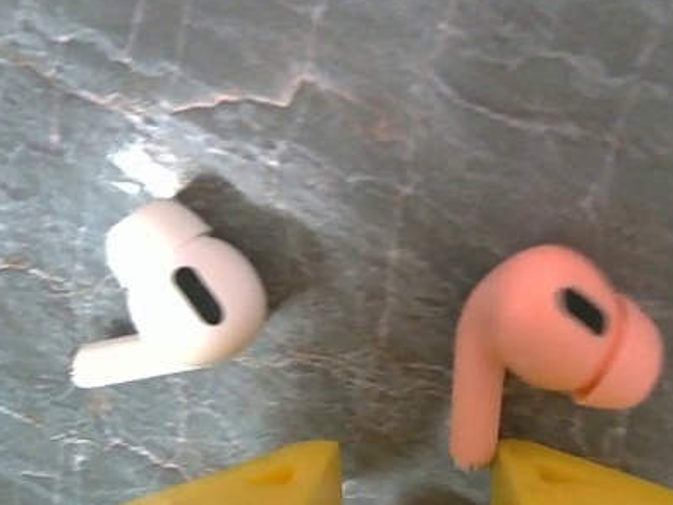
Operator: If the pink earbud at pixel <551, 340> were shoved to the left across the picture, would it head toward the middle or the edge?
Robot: the middle
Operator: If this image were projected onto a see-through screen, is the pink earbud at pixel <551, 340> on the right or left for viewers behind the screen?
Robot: left
